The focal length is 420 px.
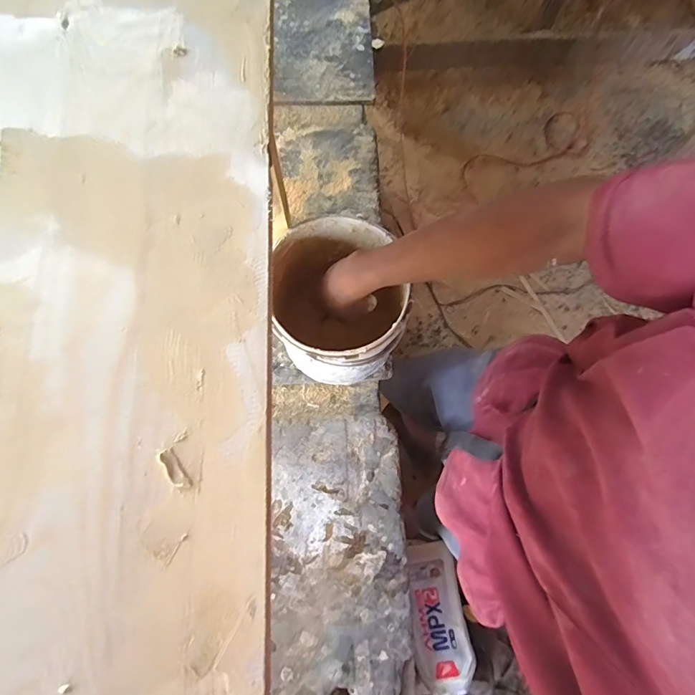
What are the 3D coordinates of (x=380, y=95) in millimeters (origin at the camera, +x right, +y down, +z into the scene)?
(121, -932, 1551)

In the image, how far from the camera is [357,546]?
596mm

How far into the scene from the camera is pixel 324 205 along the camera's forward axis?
729 mm

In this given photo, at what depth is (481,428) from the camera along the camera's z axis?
56.5 cm

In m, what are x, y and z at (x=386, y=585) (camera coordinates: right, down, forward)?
(0.054, 0.330, 0.582)

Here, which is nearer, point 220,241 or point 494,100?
point 220,241

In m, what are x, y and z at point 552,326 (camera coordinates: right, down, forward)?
(0.719, -0.074, 1.467)

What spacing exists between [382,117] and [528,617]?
5.187 feet

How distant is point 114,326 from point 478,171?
163.0cm

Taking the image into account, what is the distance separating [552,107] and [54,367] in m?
2.038

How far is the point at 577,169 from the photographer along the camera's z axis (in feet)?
5.473

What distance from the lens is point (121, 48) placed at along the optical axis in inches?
9.41

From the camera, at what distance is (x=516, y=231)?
14.36 inches

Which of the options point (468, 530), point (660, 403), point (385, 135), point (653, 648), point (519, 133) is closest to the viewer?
point (653, 648)

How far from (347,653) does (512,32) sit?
2103 millimetres

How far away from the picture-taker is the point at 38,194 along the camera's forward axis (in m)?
0.214

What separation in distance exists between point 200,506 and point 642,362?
0.287 metres

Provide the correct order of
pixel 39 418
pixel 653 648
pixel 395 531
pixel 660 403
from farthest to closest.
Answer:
pixel 395 531
pixel 660 403
pixel 653 648
pixel 39 418

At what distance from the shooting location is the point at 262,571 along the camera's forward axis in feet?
0.571

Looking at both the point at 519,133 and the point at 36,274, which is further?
the point at 519,133

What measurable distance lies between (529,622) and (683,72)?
2.230 m

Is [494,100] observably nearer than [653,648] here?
No

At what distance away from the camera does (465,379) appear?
65.8 cm
